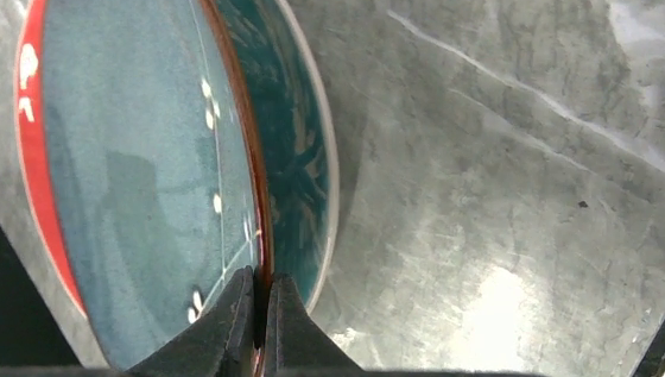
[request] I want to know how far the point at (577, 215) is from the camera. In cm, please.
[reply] 16.5 cm
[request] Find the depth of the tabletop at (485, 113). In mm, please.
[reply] 174 mm
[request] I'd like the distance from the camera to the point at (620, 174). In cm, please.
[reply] 15.7 cm
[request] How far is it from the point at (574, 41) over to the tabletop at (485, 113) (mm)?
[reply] 32 mm
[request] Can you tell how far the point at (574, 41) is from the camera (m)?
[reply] 0.158 m
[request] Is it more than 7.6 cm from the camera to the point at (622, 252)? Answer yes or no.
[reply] yes
